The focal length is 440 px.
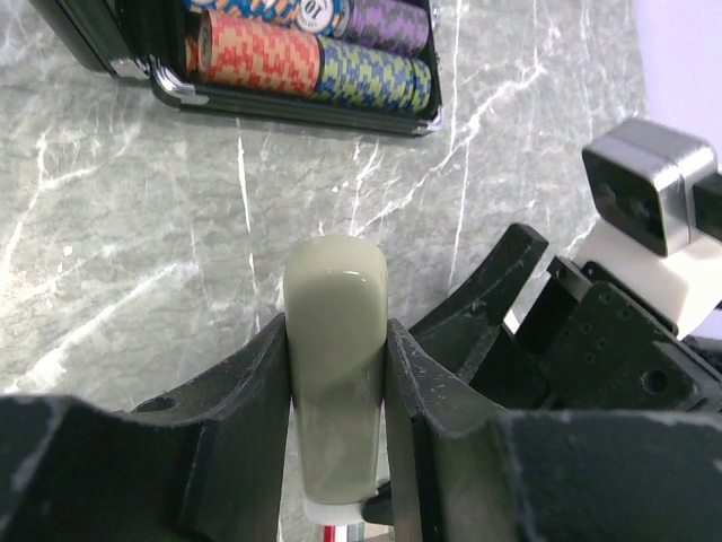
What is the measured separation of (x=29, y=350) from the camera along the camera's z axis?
0.221m

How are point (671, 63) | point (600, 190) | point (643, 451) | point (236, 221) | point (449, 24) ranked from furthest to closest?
point (671, 63)
point (449, 24)
point (236, 221)
point (600, 190)
point (643, 451)

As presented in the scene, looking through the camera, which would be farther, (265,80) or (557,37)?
(557,37)

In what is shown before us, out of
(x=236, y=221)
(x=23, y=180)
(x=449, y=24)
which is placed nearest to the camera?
(x=23, y=180)

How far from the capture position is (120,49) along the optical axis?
194 mm

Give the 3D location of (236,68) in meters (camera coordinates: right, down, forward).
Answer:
(-0.071, -0.119, 0.254)

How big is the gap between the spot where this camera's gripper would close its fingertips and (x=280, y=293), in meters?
0.154

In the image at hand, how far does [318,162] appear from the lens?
1.057ft

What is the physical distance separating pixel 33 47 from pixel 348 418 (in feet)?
0.850

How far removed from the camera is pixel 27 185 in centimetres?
22.8

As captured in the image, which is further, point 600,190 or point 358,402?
point 600,190

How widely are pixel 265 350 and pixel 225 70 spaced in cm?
20.5

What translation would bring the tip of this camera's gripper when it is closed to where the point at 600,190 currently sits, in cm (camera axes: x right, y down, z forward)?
(10.6, -5.2, 3.3)

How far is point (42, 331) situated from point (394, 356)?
0.207 m

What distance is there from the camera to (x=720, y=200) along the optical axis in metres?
0.144

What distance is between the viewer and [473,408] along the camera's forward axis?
75 mm

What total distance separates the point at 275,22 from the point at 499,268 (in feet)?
0.688

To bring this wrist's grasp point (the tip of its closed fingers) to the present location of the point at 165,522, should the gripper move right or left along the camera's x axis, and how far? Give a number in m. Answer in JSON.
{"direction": "left", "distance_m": 0.019}

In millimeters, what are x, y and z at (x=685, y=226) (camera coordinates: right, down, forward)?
(118, -17, 158)

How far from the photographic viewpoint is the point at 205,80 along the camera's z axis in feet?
0.845

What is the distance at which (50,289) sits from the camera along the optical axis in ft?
0.749

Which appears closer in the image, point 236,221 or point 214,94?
point 214,94

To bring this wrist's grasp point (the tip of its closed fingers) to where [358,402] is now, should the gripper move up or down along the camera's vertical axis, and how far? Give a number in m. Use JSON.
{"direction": "down", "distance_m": 0.021}

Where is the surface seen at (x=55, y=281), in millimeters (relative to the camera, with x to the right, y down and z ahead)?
(-160, 4, 230)

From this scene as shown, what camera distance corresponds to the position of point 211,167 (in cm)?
28.0

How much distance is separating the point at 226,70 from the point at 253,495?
0.778 feet

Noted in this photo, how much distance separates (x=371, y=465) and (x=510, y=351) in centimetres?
10.2
